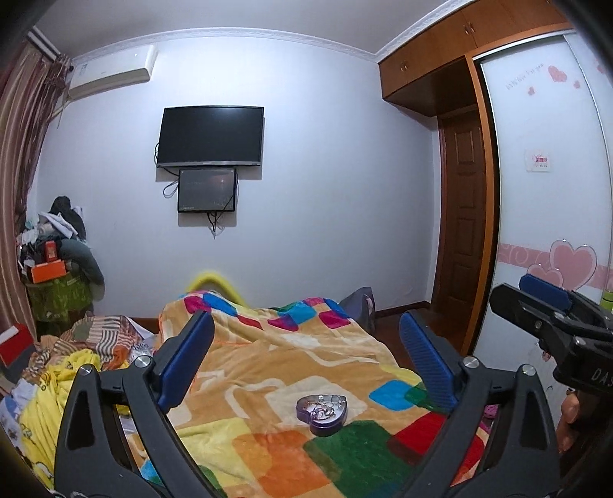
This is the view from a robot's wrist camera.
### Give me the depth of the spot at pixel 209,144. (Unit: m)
approximately 1.354 metres

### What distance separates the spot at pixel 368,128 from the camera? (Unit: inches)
approximately 69.7 inches

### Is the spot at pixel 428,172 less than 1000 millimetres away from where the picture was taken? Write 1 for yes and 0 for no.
0

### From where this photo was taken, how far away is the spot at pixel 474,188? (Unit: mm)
approximately 1620 millimetres

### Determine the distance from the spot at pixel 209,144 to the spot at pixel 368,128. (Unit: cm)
approximately 127.9 centimetres

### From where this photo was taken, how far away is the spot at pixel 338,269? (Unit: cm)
approximately 186.2 centimetres

